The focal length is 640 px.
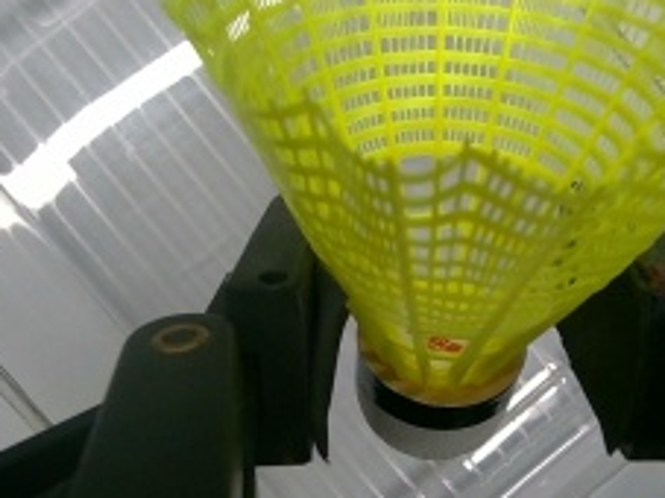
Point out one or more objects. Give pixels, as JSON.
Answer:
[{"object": "yellow shuttlecock", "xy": [484, 115]}]

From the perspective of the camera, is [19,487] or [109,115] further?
[109,115]

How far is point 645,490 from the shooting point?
0.690 feet

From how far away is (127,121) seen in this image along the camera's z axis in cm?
21.9

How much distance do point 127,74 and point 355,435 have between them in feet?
0.461

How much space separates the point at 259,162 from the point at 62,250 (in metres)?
0.070

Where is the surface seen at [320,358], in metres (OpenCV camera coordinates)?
(-0.001, 0.015, 0.090)

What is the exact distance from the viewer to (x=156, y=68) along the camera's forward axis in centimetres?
21.8

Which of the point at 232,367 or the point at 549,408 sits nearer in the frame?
the point at 232,367

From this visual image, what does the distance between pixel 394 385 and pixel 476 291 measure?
0.030 m

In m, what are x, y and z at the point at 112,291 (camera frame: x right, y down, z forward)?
(-0.071, 0.014, 0.219)

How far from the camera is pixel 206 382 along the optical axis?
2.80 inches

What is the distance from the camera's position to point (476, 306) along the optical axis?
0.232ft

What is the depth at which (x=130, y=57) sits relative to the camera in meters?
0.219

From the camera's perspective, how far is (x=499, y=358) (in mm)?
86

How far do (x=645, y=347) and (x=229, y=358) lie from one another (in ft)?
0.170

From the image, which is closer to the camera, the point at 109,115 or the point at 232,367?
the point at 232,367

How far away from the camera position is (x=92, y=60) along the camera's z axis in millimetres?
219
